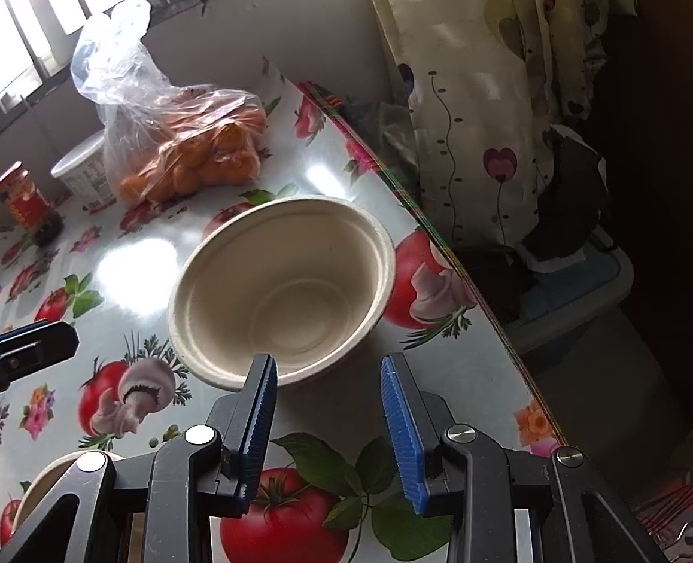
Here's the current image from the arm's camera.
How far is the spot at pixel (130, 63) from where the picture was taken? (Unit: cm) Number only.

24

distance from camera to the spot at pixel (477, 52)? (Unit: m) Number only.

0.32

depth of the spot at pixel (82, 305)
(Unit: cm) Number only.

31

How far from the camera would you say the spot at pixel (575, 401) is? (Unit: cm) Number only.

76

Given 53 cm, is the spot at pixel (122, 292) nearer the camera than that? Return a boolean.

true

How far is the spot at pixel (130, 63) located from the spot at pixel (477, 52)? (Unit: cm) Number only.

34

